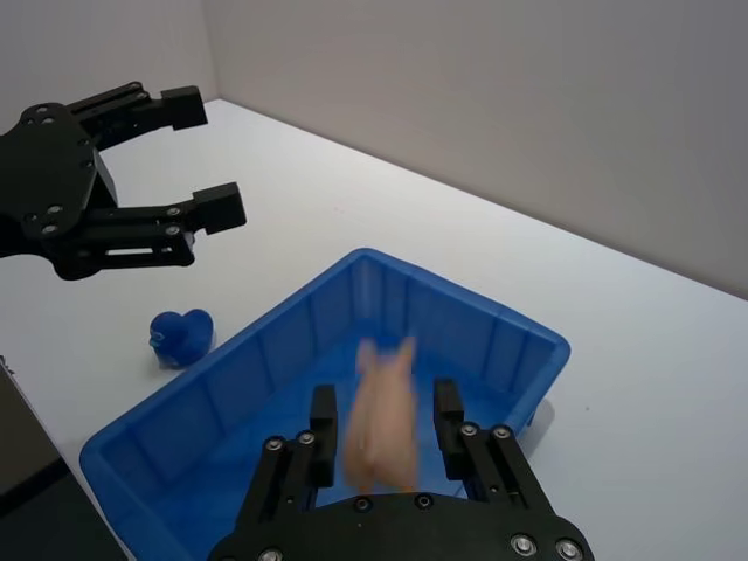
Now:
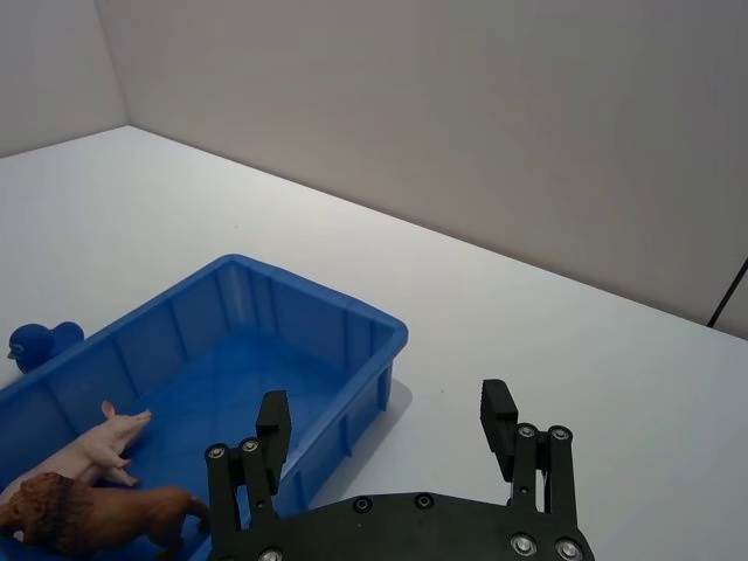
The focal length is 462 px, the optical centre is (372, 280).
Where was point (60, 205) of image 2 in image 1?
[165, 181]
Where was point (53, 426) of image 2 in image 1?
[204, 420]
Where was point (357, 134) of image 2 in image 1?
[472, 118]
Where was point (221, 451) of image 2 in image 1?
on the gripper
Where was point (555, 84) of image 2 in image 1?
[732, 70]
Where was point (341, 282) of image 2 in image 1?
[460, 277]
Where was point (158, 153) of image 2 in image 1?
[252, 129]
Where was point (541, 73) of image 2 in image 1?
[715, 56]
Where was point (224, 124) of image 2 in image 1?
[323, 101]
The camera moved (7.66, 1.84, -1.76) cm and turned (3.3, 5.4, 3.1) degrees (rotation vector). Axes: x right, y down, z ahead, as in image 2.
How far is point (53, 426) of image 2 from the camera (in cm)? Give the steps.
Match in image 1: (204, 420)
Lens distortion: small
With the camera's turn undone = (204, 420) rotated by (-3.3, -5.4, -3.1) degrees = (158, 467)
Shift in x = 158 - 53 = 105 px
Pixels from centre = 158 - 372 = -214 px
Depth = (focal length × move right - pixels from centre × move ahead) / shift = (462 × 7.66 - (-214) × (-1.76)) / 105 = (3538.92 - 376.64) / 105 = 3162.28 / 105 = 30.1 cm
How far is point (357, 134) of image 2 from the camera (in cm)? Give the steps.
Match in image 1: (472, 118)
Lens distortion: small
With the camera's turn undone = (472, 118) rotated by (-3.3, -5.4, -3.1) degrees = (418, 146)
Shift in x = 418 - 357 = 61 px
Pixels from centre = 418 - 372 = 46 px
Depth = (focal length × move right - pixels from centre × move ahead) / shift = (462 × 7.66 - 46 × (-1.76)) / 61 = (3538.92 - (-80.96)) / 61 = 3619.88 / 61 = 59.3 cm
